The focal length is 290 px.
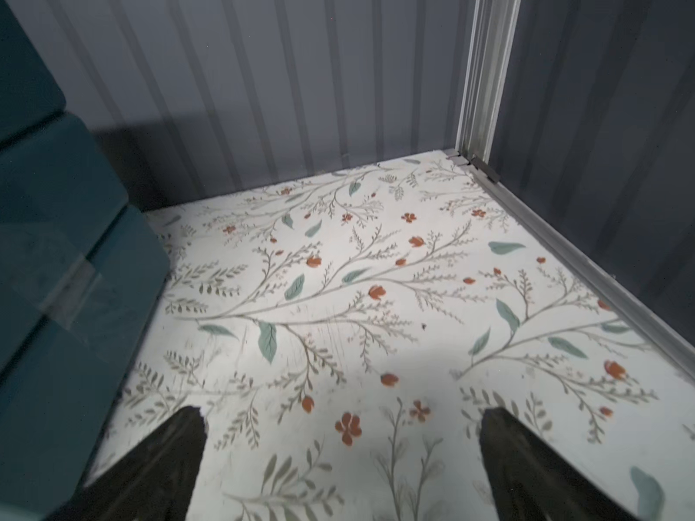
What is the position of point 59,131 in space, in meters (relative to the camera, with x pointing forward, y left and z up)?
(0.197, 0.194, 0.081)

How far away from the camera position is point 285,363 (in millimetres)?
218

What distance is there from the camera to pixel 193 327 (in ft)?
0.828

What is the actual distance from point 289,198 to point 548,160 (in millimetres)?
324

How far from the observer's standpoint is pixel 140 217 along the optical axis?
272mm

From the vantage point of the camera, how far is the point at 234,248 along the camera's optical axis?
0.325 metres

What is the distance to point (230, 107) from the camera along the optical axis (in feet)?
1.228

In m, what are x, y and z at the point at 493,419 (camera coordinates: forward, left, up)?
(0.096, -0.048, -0.048)

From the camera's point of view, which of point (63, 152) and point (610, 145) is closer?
point (63, 152)

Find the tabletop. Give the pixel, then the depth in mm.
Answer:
[392, 293], 255 mm

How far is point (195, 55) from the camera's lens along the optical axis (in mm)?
337

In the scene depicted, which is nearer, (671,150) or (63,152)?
(63,152)

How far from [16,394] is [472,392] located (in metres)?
0.252

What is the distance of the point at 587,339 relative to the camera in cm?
20.7

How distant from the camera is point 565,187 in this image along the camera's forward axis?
33.2cm

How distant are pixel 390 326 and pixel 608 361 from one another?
0.481 feet

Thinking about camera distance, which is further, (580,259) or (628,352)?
(580,259)

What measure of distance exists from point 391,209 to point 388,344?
17.2cm
